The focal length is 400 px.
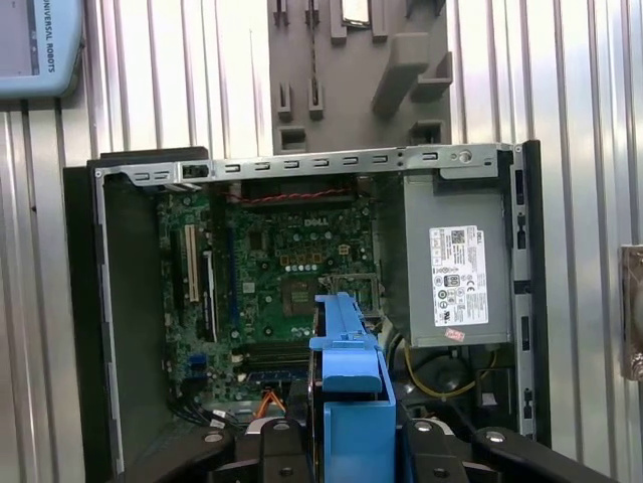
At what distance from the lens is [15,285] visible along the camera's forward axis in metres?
0.476

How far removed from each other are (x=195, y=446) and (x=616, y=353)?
1.775 feet

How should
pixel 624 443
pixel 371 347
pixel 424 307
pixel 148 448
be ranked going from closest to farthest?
1. pixel 371 347
2. pixel 424 307
3. pixel 148 448
4. pixel 624 443

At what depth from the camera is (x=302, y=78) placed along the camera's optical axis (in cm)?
46.0

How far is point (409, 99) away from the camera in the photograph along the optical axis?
0.460 m

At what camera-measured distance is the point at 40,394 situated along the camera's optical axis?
478 millimetres

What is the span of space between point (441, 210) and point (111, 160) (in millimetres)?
264

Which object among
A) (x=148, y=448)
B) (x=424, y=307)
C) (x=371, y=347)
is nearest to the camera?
(x=371, y=347)

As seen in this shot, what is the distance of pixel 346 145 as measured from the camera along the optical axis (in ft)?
1.516

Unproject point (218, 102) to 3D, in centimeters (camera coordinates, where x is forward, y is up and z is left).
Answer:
(46.8, 17.1, 12.0)

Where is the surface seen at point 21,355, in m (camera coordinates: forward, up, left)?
(0.477, -0.131, 0.362)

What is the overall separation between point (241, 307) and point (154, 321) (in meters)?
0.094

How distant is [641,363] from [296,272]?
420 mm

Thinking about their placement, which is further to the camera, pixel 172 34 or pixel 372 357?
pixel 172 34

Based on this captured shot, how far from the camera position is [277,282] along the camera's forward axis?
0.455 meters

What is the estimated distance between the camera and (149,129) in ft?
1.542

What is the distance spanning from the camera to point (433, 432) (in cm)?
11.4

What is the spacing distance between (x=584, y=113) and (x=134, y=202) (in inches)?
20.13

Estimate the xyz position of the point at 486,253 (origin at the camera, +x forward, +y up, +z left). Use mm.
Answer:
(312, -4, -131)

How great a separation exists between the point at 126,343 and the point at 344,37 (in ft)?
1.276

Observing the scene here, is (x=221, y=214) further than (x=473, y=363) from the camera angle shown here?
No

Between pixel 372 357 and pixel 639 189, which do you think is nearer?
pixel 372 357

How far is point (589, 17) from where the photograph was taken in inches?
18.27
